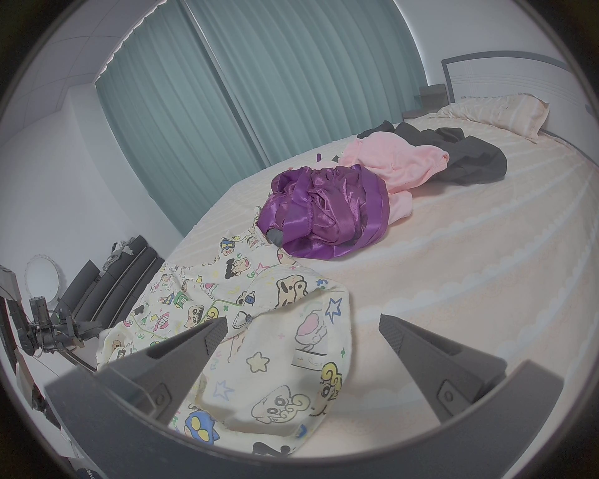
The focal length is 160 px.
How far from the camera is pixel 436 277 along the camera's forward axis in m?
0.129

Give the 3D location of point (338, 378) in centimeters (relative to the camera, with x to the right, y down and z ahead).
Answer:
(3.0, 10.8, 10.0)

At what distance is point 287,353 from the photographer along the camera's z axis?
0.133 metres

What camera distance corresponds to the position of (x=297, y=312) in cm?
16.7

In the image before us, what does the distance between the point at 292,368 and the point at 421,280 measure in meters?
0.149

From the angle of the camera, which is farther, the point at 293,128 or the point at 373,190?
the point at 293,128

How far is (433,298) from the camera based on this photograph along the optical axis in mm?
115

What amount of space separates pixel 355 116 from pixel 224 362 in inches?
64.72

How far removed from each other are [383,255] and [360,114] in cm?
149.5

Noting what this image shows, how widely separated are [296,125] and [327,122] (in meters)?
0.268

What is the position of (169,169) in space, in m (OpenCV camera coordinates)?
(-1.464, -0.792, 1.422)

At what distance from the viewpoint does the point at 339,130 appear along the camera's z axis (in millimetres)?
1211

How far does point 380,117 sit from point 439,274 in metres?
1.591

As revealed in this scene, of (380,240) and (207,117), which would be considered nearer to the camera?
(380,240)

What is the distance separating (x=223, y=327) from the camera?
0.085 metres

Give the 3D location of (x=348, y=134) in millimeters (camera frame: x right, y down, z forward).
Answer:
(432, -923, 1225)

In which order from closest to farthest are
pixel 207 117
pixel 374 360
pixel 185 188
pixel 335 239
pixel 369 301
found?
pixel 374 360 → pixel 369 301 → pixel 335 239 → pixel 207 117 → pixel 185 188

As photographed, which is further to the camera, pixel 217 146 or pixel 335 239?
pixel 217 146

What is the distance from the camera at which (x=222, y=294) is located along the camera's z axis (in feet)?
0.757

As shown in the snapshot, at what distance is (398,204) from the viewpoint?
0.689 feet

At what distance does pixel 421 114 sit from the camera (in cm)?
91.3

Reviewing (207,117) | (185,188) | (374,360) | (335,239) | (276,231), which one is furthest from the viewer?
(185,188)

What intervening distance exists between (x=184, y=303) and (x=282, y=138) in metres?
1.439
